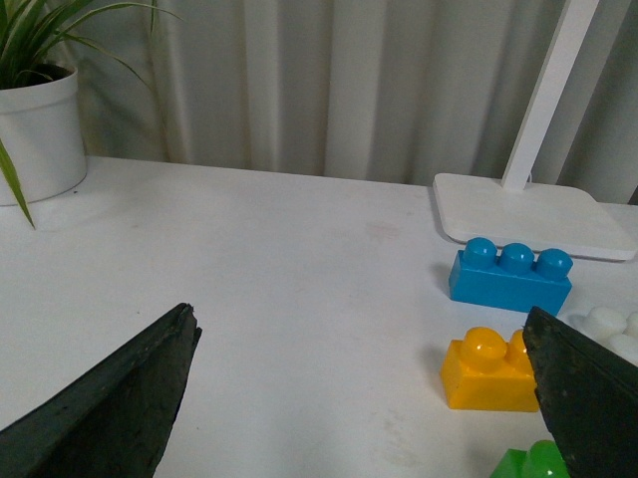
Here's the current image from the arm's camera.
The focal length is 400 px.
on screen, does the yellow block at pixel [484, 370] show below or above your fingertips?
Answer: below
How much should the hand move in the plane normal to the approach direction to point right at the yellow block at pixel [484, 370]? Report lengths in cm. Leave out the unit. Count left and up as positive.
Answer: (-10.1, -13.9)
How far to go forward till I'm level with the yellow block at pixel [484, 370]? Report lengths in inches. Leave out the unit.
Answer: 4.2
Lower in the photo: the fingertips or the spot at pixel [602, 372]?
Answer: the spot at pixel [602, 372]
